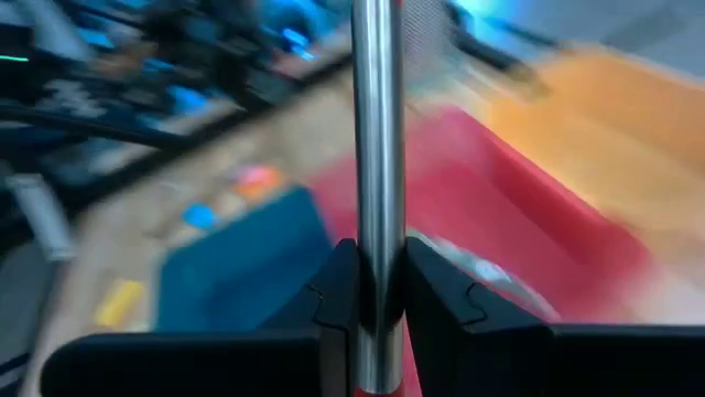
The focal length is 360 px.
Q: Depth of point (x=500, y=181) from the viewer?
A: 36.9 centimetres
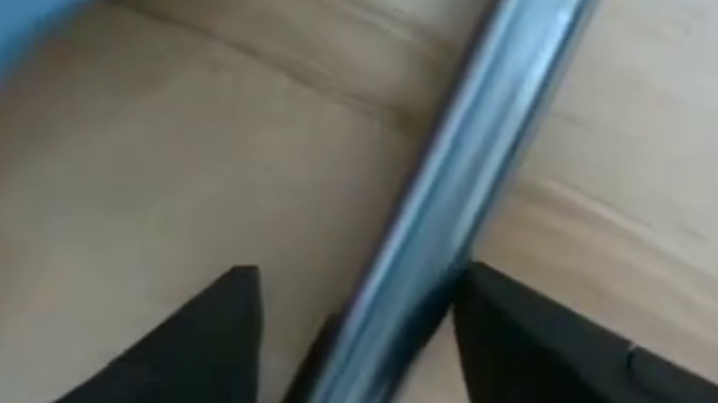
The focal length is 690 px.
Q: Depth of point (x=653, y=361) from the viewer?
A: 7.3 centimetres
